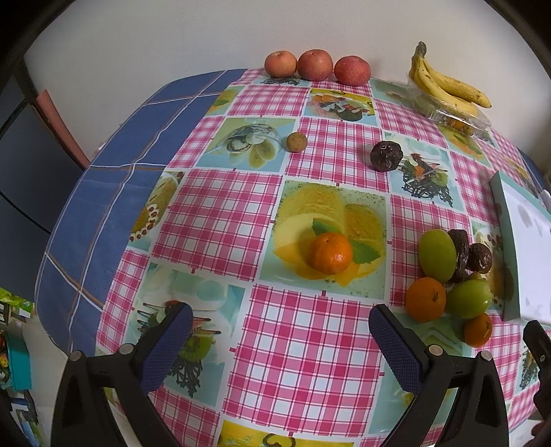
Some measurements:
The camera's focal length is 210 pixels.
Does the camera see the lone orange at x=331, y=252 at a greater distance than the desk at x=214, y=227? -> no
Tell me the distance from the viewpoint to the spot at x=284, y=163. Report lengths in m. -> 0.238 metres
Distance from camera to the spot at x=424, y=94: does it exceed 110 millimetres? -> yes
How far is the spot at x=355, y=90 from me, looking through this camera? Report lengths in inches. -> 12.7 inches
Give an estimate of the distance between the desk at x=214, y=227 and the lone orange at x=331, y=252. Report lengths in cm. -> 12.0 centimetres
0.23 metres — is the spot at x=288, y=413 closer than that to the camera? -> yes
